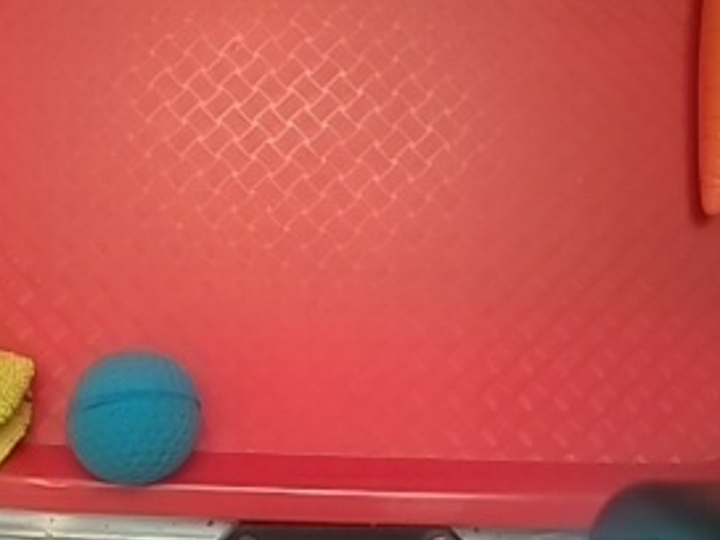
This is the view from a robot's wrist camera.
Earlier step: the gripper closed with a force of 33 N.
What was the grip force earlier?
The gripper closed with a force of 33 N.

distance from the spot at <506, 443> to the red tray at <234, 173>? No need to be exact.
0.13 meters

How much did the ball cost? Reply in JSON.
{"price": null, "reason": "can't tell from the photo"}

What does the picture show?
A ball rests near the edge of a textured red surface, with a yellow-green item at the left, an orange object at the right and a dark blurry shape in the bottom right corner.

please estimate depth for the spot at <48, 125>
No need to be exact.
0.28 meters

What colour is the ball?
Blue

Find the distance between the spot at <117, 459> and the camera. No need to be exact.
0.24 meters

